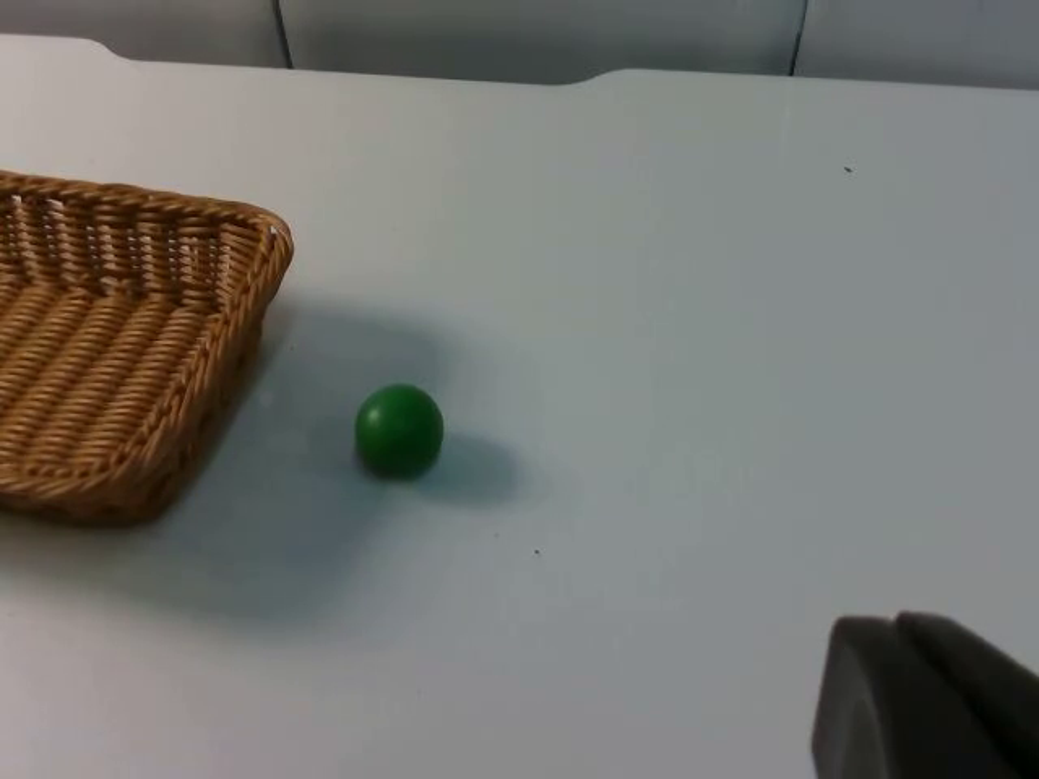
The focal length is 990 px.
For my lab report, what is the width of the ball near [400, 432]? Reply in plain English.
Around 43 millimetres across.

